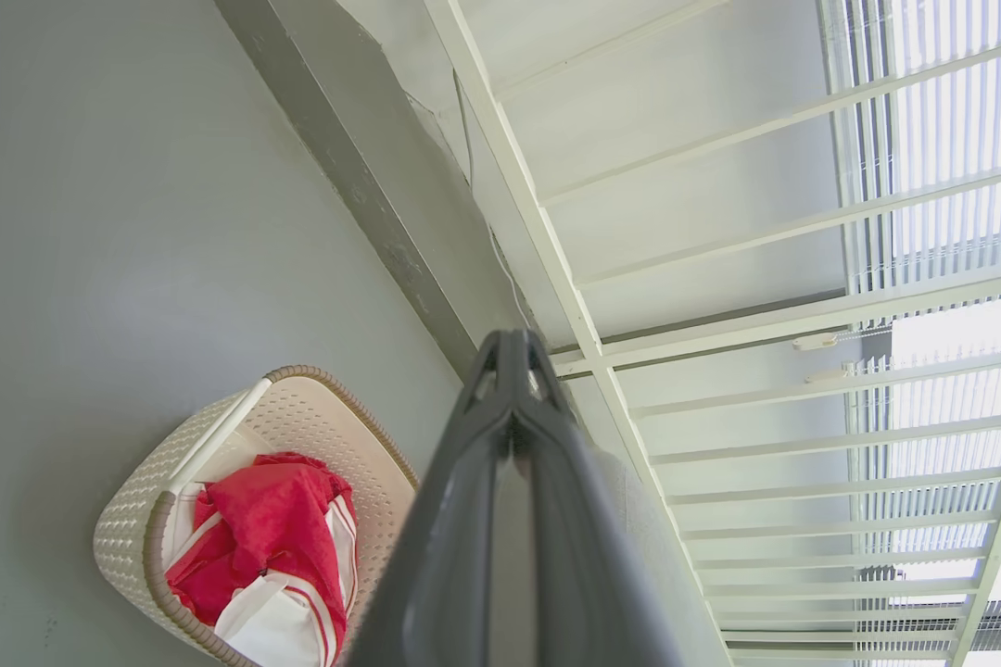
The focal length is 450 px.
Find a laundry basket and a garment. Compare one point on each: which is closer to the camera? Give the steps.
Laundry basket: pixel (296, 415), depth ~ 48.9 cm
Garment: pixel (262, 571), depth ~ 41.6 cm
Comparison: 41.6 < 48.9
Closer to the camera: garment
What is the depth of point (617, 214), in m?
0.997
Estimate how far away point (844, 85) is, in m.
0.704
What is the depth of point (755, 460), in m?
1.136
